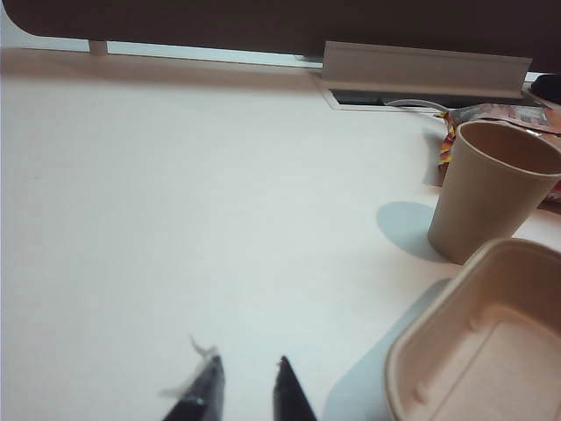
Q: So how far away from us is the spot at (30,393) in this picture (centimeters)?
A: Looks like 19.3 centimeters.
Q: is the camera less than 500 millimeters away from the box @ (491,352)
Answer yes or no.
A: Yes.
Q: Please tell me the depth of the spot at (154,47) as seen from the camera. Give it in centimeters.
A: Its depth is about 59.0 centimeters.
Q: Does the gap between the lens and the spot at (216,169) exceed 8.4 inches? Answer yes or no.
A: Yes.
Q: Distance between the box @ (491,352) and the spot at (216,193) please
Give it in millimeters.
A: I get 235 millimeters.
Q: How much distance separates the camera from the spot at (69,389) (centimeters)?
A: 19.8 centimeters from the camera.
